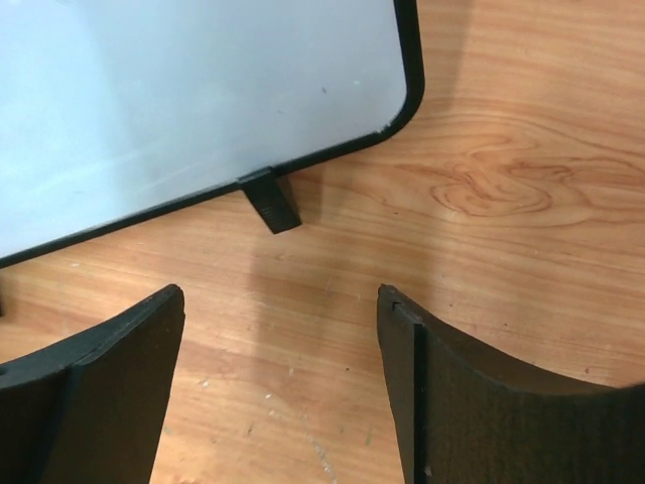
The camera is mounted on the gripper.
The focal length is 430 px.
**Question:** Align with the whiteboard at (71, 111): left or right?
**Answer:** left

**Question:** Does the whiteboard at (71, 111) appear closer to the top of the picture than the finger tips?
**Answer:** yes

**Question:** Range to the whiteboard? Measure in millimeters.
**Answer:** 129 millimeters

